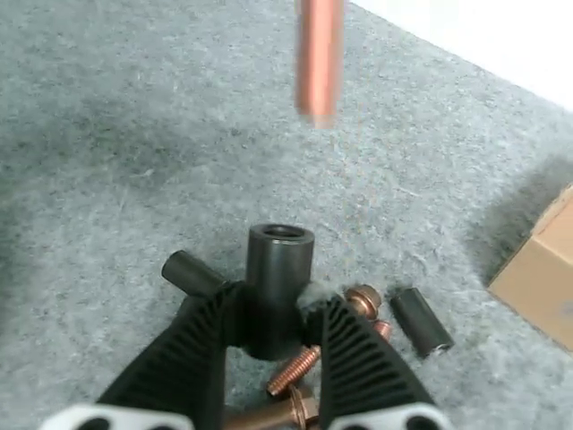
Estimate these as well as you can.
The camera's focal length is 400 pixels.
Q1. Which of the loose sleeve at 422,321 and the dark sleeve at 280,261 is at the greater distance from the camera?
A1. The loose sleeve

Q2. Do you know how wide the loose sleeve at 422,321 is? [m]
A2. ~0.019 meters

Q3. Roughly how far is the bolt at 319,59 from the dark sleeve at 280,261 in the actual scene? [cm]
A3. ~5.1 centimeters

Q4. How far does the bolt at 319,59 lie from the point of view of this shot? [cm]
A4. ~8.8 centimeters

